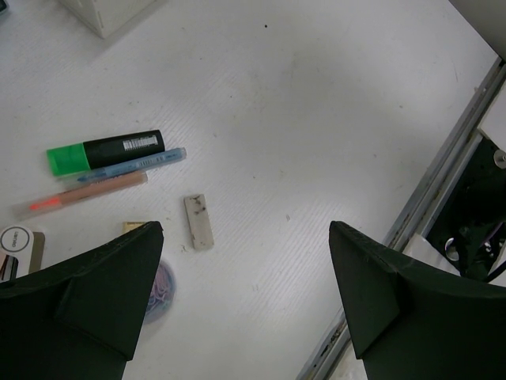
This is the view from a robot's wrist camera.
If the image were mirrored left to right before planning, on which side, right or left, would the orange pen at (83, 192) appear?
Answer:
right
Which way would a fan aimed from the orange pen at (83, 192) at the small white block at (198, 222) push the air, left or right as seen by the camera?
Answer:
right
